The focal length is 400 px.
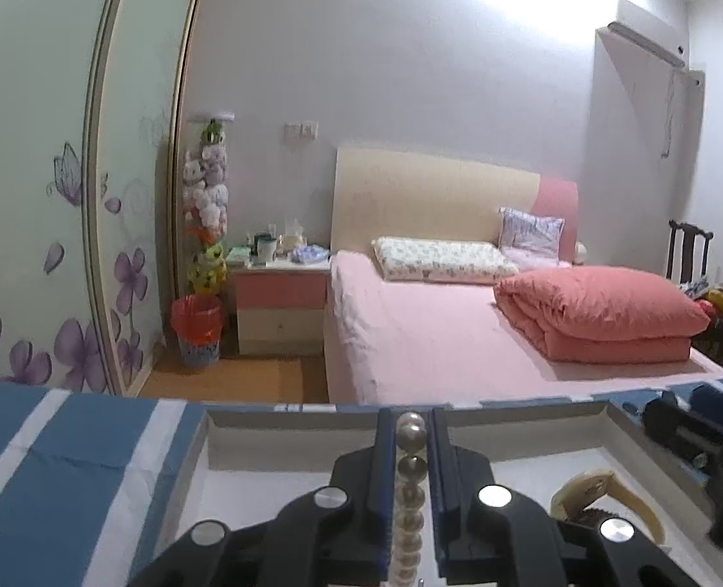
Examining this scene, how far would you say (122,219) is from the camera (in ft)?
4.573

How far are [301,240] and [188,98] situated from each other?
1.048 metres

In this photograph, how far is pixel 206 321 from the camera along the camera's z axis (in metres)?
1.742

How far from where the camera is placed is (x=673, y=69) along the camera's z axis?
6.594 feet

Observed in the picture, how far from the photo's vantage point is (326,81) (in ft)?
6.292

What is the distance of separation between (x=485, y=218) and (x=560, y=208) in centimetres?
51.5

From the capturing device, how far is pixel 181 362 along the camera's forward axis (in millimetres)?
1810

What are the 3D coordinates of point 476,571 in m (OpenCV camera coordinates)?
(0.021, 0.053, 0.060)

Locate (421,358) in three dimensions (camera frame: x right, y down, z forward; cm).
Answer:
(16.8, 18.2, 109.7)

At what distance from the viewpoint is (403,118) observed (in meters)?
2.022

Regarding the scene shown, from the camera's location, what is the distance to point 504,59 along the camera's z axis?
195.7 cm

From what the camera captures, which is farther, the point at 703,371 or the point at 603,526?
the point at 703,371

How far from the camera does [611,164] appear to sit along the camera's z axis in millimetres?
2207

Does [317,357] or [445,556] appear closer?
[445,556]

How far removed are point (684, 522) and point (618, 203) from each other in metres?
2.740

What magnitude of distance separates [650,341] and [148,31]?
7.558ft

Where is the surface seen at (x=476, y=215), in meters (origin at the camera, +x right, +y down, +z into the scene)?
(0.630, -0.443, 2.133)

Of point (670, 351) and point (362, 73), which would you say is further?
point (362, 73)

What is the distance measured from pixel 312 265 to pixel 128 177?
3.103 feet

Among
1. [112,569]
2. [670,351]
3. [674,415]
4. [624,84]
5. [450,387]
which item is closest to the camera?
[674,415]

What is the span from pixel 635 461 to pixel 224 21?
243.4 cm

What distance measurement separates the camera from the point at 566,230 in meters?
2.192

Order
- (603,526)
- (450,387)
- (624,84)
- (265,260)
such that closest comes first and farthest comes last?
(603,526) → (450,387) → (265,260) → (624,84)
